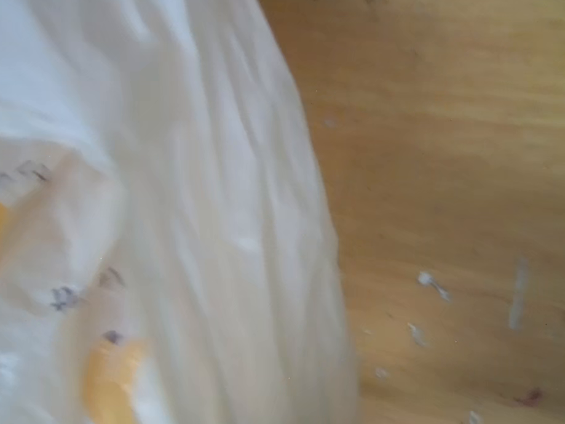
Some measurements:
<question>What's the camera's distance to pixel (x=430, y=0)? Don't use digits.</question>
<answer>Twenty-three centimetres</answer>
<question>What depth does the camera see pixel (x=449, y=416) at? Don't use digits.</question>
<answer>Eighteen centimetres</answer>
<question>Tell me how far into the scene pixel (x=374, y=32) sits, measured from the camera. Don't use digits.</question>
<answer>Twenty-three centimetres</answer>
